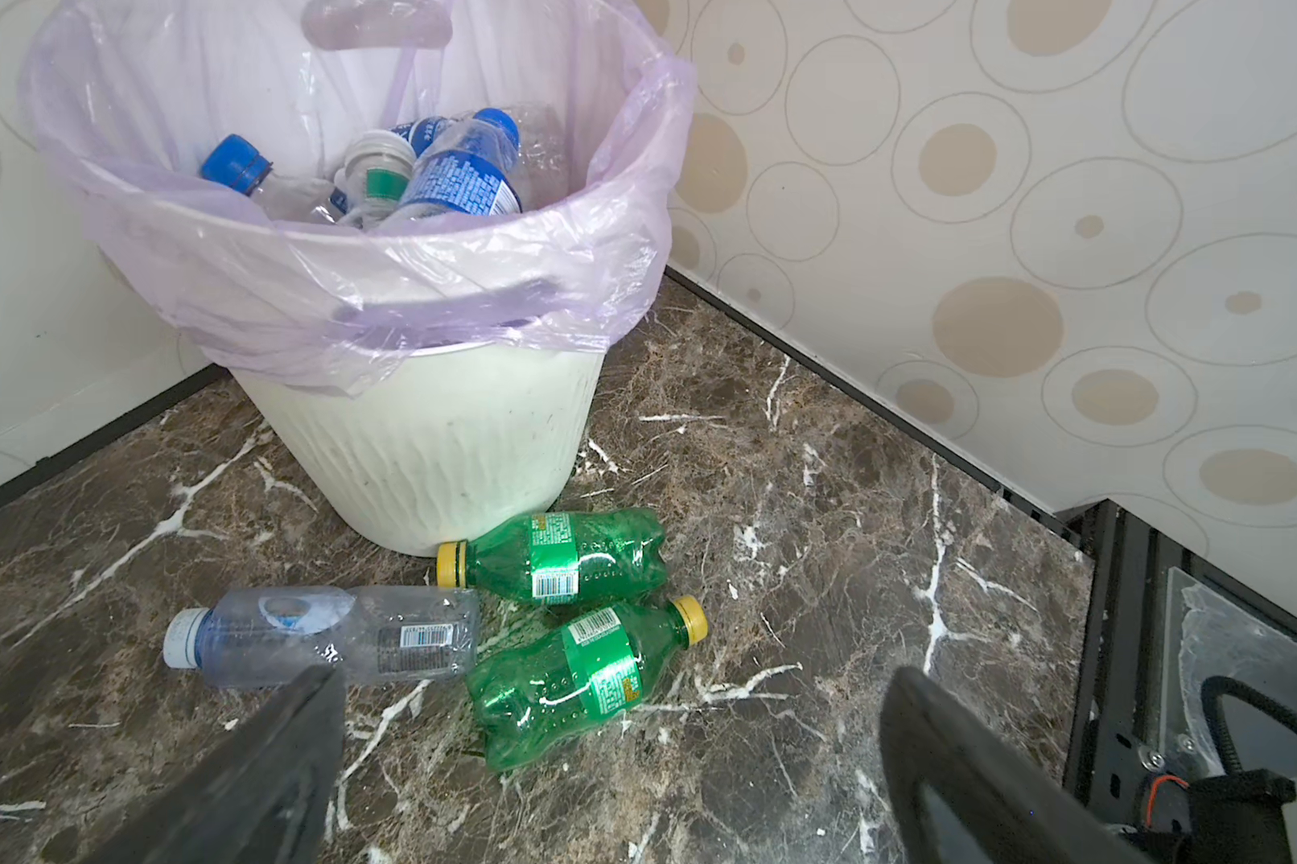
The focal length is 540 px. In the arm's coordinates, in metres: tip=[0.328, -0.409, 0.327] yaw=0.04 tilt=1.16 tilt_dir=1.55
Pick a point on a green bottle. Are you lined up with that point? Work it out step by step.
Green bottle: at (547, 690)
Where the gripper would land, going straight down: (541, 823)
Gap right in the picture: about -0.003 m
Gap up in the picture: about 0.058 m
Picture right, in the arm's axes = (cos(yaw), sin(yaw)) = (cos(0.04), sin(0.04)) = (0.999, 0.040)
Picture up, in the arm's axes = (-sin(yaw), cos(yaw)) = (-0.040, 0.999)
Move = gap right * picture right + gap up * picture up = -0.003 * (0.999, 0.040) + 0.058 * (-0.040, 0.999) = (-0.005, 0.058) m
Target = tip + move = (0.328, -0.409) + (-0.005, 0.058) = (0.323, -0.351) m
Length of the move = sqrt((-0.005)^2 + 0.058^2) = 0.058 m
Lined up (within 0.02 m)? 0.058 >= 0.02, so no
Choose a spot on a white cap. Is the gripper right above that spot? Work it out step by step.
White cap: at (182, 630)
Where the gripper would land, going straight down: (541, 823)
Gap right in the picture: about -0.225 m
Gap up in the picture: about 0.087 m
Picture right, in the arm's axes = (cos(yaw), sin(yaw)) = (cos(0.04), sin(0.04)) = (0.999, 0.040)
Picture up, in the arm's axes = (-sin(yaw), cos(yaw)) = (-0.040, 0.999)
Move = gap right * picture right + gap up * picture up = -0.225 * (0.999, 0.040) + 0.087 * (-0.040, 0.999) = (-0.228, 0.078) m
Target = tip + move = (0.328, -0.409) + (-0.228, 0.078) = (0.100, -0.331) m
Length of the move = sqrt((-0.228)^2 + 0.078^2) = 0.241 m
Lined up (within 0.02 m)? 0.241 >= 0.02, so no
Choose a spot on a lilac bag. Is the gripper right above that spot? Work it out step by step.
Lilac bag: at (294, 43)
Where the gripper would land, going straight down: (541, 823)
Gap right in the picture: about -0.183 m
Gap up in the picture: about 0.340 m
Picture right, in the arm's axes = (cos(yaw), sin(yaw)) = (cos(0.04), sin(0.04)) = (0.999, 0.040)
Picture up, in the arm's axes = (-sin(yaw), cos(yaw)) = (-0.040, 0.999)
Move = gap right * picture right + gap up * picture up = -0.183 * (0.999, 0.040) + 0.340 * (-0.040, 0.999) = (-0.196, 0.332) m
Target = tip + move = (0.328, -0.409) + (-0.196, 0.332) = (0.132, -0.077) m
Length of the move = sqrt((-0.196)^2 + 0.332^2) = 0.386 m
Lined up (within 0.02 m)? 0.386 >= 0.02, so no
